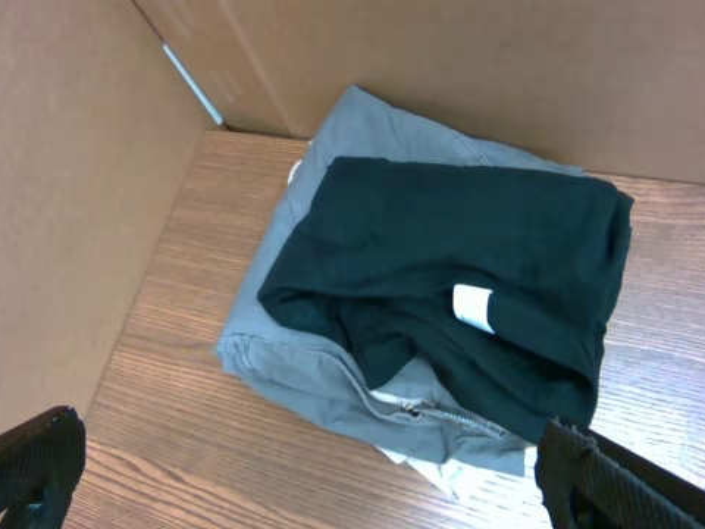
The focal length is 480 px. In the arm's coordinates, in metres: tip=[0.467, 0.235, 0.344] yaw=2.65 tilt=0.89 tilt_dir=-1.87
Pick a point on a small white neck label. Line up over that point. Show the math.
Small white neck label: at (469, 296)
Going straight down, the gripper lands at: (400, 465)
Offset right in the image ≈ 0.059 m
Offset up in the image ≈ 0.106 m
Image right, in the arm's axes = (cos(yaw), sin(yaw)) = (cos(2.65), sin(2.65)) = (-0.882, 0.472)
Image up, in the arm's axes = (-sin(yaw), cos(yaw)) = (-0.472, -0.882)
Move = offset right × image right + offset up × image up = 0.059 × (-0.882, 0.472) + 0.106 × (-0.472, -0.882) = (-0.102, -0.066) m
Goal = tip + move = (0.467, 0.235) + (-0.102, -0.066) = (0.365, 0.169) m
Length of the move = √((-0.102)² + (-0.066)²) = 0.121 m
Lined up already (within 0.02 m)? 0.121 ≥ 0.02, so no
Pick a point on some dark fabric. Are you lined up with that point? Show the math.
Dark fabric: at (414, 228)
Going straight down, the gripper lands at: (400, 465)
Offset right in the image ≈ 0.026 m
Offset up in the image ≈ 0.160 m
Image right, in the arm's axes = (cos(yaw), sin(yaw)) = (cos(2.65), sin(2.65)) = (-0.882, 0.472)
Image up, in the arm's axes = (-sin(yaw), cos(yaw)) = (-0.472, -0.882)
Move = offset right × image right + offset up × image up = 0.026 × (-0.882, 0.472) + 0.160 × (-0.472, -0.882) = (-0.098, -0.129) m
Goal = tip + move = (0.467, 0.235) + (-0.098, -0.129) = (0.369, 0.106) m
Length of the move = √((-0.098)² + (-0.129)²) = 0.162 m
Lined up (within 0.02 m)? 0.162 ≥ 0.02, so no
